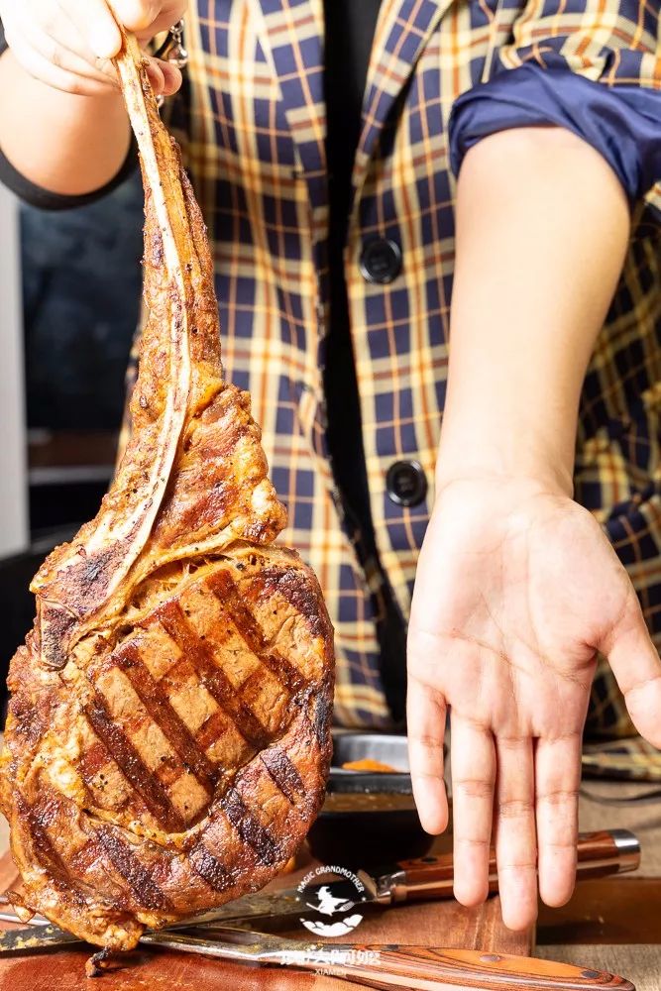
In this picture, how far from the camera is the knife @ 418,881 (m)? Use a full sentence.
Looking through the camera, the knife @ 418,881 is about 0.711 meters away.
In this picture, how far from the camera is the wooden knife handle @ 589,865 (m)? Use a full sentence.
Looking through the camera, the wooden knife handle @ 589,865 is about 0.730 meters away.
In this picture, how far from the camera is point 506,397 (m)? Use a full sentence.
Looking through the camera, point 506,397 is about 0.721 meters away.
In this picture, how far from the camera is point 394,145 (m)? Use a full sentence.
Looking through the camera, point 394,145 is about 0.887 meters away.
